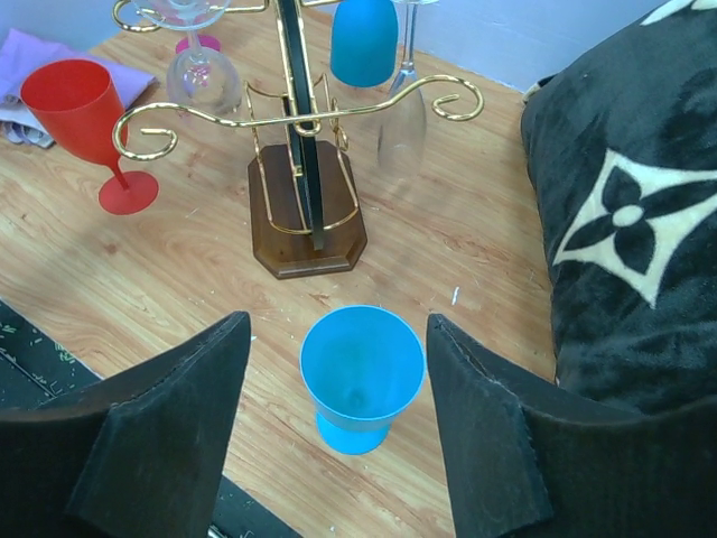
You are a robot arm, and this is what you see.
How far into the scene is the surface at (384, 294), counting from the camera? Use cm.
About 51.2 centimetres.
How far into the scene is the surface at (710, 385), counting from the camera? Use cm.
About 25.3 centimetres.
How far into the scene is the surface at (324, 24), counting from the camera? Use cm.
About 80.0 centimetres.
